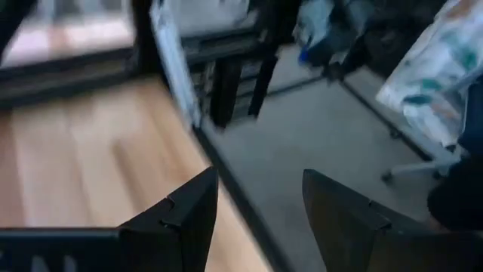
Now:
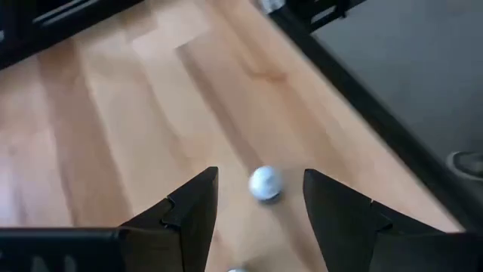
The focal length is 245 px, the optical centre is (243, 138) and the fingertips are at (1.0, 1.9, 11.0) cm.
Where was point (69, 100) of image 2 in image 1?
out of view
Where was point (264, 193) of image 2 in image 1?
out of view
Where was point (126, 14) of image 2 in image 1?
[70, 102]
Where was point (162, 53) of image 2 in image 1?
[96, 141]
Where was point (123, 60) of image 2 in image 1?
[58, 139]
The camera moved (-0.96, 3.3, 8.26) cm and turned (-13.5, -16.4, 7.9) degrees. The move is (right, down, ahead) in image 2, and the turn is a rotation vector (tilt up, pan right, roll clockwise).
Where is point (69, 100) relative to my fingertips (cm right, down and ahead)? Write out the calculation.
In image 1: out of view, so can't triangulate
Depth ≈ 22.9 cm
Right of the camera = (x − centre x) × depth ÷ focal length = (69 − 243) × 22.9 ÷ 245 = -16.3 cm
Down from the camera = (y − centre y) × depth ÷ focal length = (100 − 138) × 22.9 ÷ 245 = -3.6 cm
Offset = (right, down, depth) − fingertips = (-16.3, -3.6, 22.9) − (1.0, 1.9, 11.0) = (-17.3, -5.5, 11.9) cm
Between the fingers? no
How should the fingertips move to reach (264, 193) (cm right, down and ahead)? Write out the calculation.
In image 1: out of view, so can't triangulate
Depth ≈ 13.5 cm
Right of the camera = (x − centre x) × depth ÷ focal length = (264 − 243) × 13.5 ÷ 245 = 1.2 cm
Down from the camera = (y − centre y) × depth ÷ focal length = (193 − 138) × 13.5 ÷ 245 = 3.0 cm
Offset = (right, down, depth) − fingertips = (1.2, 3.0, 13.5) − (1.0, 1.9, 11.0) = (0.2, 1.1, 2.5) cm
Between the fingers? no
